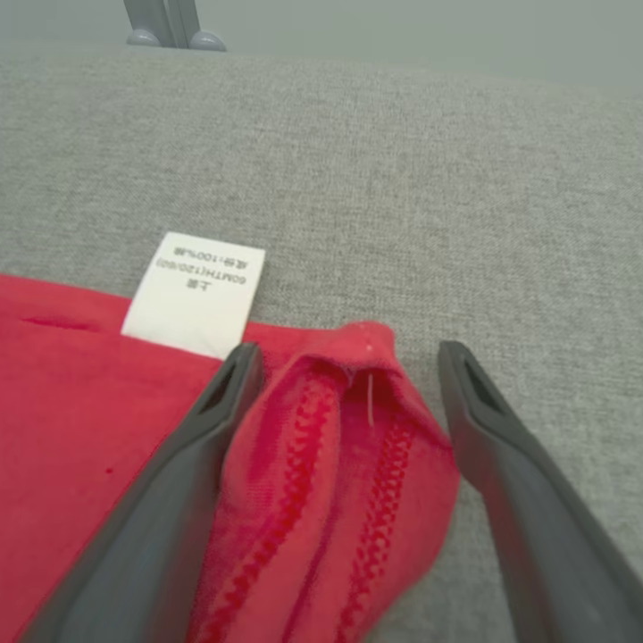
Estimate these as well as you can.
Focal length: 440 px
What's the white care label's width?
Answer: 2.8 centimeters
What's the depth to the white care label?
Answer: 10.8 centimeters
